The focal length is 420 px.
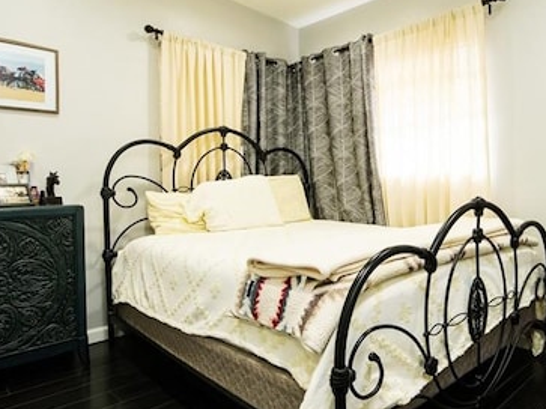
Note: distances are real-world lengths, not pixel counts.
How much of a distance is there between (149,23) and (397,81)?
1850 mm

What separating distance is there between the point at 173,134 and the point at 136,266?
1.09 meters

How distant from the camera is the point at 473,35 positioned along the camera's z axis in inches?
100

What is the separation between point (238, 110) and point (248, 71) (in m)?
0.36

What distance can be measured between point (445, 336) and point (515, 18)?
2.09m

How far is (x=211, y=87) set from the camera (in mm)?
3411

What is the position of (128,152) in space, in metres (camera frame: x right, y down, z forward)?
(-0.97, -0.37, 3.17)

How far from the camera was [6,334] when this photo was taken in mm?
2396

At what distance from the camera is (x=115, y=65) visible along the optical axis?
10.1 feet

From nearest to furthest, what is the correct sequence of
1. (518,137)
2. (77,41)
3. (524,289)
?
(524,289), (518,137), (77,41)

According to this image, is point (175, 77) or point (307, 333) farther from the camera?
point (175, 77)

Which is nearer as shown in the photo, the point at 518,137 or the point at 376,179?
the point at 518,137

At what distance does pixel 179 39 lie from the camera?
326cm

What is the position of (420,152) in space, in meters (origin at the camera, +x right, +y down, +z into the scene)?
(1.08, -0.38, 2.89)

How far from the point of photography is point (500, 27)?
2478mm

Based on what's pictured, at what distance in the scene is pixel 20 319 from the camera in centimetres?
243

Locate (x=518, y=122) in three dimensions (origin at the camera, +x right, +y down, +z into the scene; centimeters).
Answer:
(156, -53, 241)

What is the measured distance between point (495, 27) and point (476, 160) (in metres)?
0.88

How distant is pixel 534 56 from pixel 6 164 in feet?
10.5

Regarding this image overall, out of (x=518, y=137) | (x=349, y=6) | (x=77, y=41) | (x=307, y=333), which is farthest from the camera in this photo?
(x=349, y=6)

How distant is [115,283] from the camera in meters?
2.87

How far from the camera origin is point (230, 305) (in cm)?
173

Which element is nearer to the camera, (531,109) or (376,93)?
(531,109)
